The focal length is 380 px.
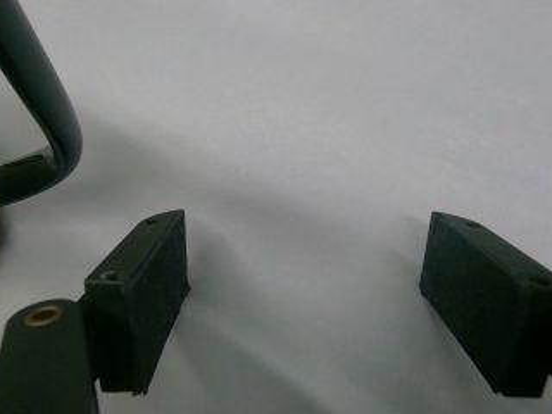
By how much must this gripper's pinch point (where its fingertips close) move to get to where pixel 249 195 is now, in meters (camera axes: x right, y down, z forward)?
(-0.015, -0.010, 0.006)

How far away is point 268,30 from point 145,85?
2.31 inches

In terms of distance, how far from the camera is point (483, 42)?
15.9cm

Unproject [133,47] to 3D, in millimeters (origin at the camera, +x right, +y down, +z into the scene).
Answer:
(-60, -68, 157)

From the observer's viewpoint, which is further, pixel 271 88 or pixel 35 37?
pixel 271 88

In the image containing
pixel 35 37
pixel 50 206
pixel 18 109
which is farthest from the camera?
pixel 18 109

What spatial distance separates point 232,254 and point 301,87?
0.073 meters

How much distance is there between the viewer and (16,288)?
0.103 meters

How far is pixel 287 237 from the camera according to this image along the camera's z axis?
0.111 m

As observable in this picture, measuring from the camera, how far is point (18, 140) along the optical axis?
13.0cm

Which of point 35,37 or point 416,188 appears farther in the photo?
point 416,188

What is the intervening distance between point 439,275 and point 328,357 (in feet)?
0.112

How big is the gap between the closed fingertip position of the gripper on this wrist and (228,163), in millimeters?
34

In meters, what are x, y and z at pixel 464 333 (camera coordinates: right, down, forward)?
(0.037, 0.025, 0.074)

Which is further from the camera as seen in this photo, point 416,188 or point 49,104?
point 416,188

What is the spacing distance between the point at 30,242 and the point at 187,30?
0.108 m

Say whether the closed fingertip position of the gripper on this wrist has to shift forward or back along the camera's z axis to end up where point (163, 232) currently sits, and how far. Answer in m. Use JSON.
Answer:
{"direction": "back", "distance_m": 0.036}

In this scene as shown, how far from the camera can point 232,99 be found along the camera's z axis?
141 mm

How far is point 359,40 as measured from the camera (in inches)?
6.26

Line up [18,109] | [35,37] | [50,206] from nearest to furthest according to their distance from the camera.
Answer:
1. [35,37]
2. [50,206]
3. [18,109]

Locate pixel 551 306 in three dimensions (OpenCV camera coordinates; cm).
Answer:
(4.3, 1.6, 5.9)

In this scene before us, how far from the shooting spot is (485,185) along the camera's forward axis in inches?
4.77

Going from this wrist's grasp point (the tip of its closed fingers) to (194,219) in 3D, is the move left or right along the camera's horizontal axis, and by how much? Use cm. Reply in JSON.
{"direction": "left", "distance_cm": 3.2}

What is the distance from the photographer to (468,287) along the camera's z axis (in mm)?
73

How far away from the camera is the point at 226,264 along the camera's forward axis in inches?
4.21

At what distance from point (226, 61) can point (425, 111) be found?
0.080 metres

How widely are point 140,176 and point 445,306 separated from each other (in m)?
0.096
